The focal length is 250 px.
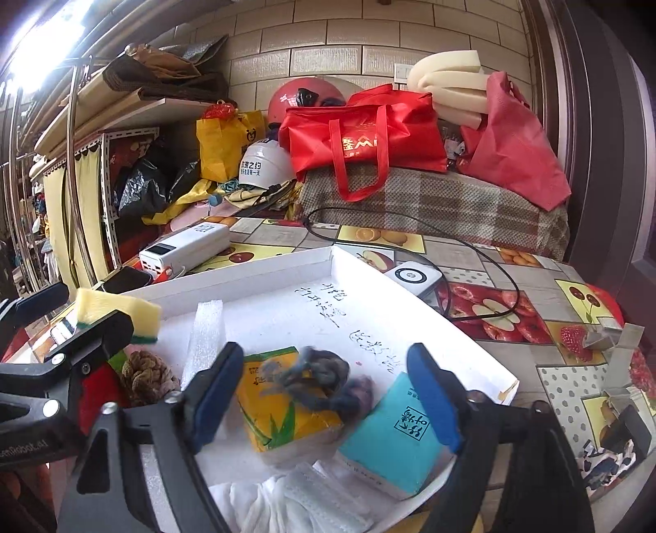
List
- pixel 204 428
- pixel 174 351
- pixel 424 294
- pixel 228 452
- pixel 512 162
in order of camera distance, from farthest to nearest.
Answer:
pixel 512 162
pixel 424 294
pixel 174 351
pixel 228 452
pixel 204 428

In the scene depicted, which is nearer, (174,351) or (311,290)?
(174,351)

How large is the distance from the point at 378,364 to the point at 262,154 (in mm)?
686

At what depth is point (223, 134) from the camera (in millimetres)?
634

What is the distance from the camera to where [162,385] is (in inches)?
5.20

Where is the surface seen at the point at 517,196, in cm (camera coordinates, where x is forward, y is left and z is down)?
(43.7, -44.6, -19.0)

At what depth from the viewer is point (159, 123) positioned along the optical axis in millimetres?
708

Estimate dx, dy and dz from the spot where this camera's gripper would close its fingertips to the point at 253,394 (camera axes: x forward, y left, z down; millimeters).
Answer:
(4, 43, 31)

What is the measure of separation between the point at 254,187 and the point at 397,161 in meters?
0.419

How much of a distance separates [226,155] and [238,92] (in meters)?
0.389

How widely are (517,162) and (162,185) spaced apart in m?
1.034

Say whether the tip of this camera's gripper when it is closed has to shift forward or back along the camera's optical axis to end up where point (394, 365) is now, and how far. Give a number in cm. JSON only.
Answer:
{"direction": "forward", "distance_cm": 6.3}

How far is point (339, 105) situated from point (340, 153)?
238 mm

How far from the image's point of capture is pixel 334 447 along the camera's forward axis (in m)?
0.129

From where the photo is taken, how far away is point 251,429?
114mm

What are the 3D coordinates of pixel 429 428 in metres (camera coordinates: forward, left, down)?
(0.115, -0.059, 0.084)

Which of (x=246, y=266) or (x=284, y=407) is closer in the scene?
(x=284, y=407)

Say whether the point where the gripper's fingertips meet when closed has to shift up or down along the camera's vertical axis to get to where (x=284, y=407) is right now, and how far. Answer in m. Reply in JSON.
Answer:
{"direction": "down", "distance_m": 0.036}

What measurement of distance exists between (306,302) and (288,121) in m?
0.507

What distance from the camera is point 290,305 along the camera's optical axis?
259 mm

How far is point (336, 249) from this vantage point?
0.295m

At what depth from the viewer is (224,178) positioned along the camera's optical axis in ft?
2.385

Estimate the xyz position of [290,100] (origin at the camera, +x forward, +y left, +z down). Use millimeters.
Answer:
(584, 95, -502)

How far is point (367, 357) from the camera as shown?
0.201 m

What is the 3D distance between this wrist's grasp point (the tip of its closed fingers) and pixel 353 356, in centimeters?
8.1

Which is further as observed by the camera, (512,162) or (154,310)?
(512,162)

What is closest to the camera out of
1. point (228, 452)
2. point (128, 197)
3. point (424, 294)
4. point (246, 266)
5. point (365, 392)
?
point (228, 452)
